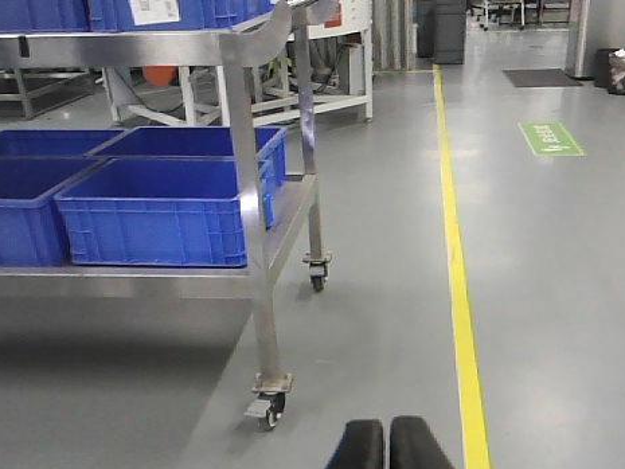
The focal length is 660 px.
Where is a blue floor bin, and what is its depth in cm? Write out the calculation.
Position in the image: (143, 211)
Edges: (62, 212), (239, 212)
Span in the image = 239 - 62 = 177 px
True span ≈ 39.8 cm
Distance = focal length * true span / span in the image = 660 * 39.8 / 177 = 148.4 cm
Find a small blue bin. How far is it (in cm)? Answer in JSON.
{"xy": [11, 141], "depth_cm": 203.0}
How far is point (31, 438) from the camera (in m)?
1.581
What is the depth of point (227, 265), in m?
1.503
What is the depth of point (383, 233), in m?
2.662
